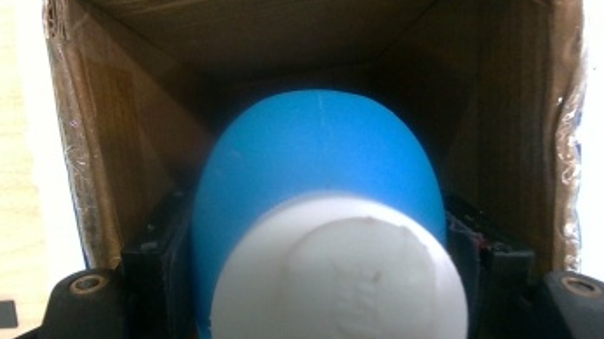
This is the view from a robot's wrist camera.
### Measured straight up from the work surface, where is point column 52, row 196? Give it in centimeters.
0.0 centimeters

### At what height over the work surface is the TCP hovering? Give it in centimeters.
13.2 centimeters

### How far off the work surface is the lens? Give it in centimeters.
24.4 centimeters

